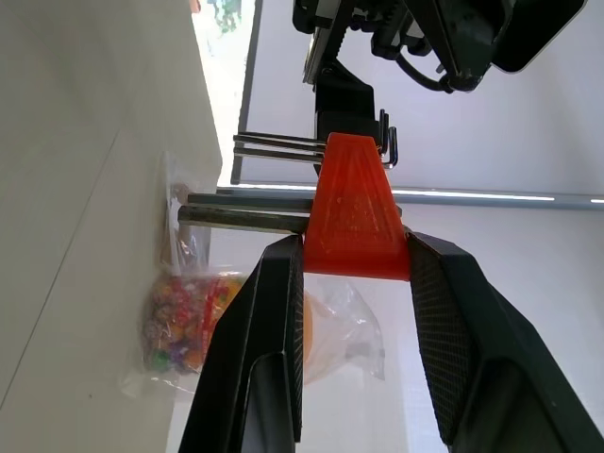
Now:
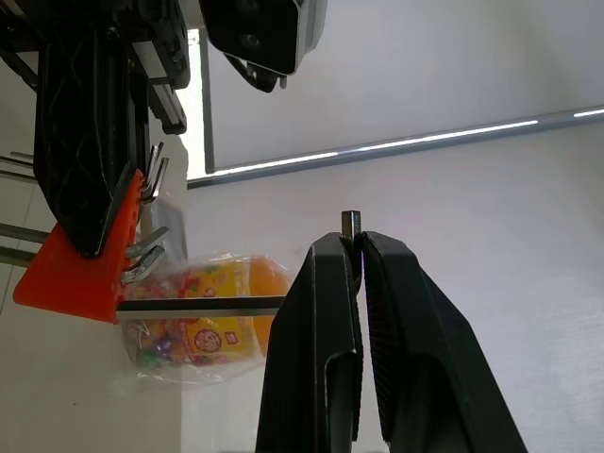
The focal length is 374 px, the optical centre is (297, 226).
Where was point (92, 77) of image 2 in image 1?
moved
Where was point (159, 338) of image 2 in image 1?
[176, 342]
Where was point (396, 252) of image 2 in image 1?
on the gripper
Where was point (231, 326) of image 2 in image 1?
hidden
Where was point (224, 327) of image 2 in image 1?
hidden
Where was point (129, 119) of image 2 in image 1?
moved
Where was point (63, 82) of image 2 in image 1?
moved
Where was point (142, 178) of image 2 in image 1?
moved
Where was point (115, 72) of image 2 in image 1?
moved
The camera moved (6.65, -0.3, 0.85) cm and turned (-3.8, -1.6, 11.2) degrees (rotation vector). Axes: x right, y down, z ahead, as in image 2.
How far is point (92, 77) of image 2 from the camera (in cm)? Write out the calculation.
Match in image 1: it moved, so can't triangulate
Depth ≈ 10.6 cm
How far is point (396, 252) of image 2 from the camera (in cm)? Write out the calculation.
Match in image 1: it moves with the camera, so can't triangulate
Depth ≈ 8.0 cm
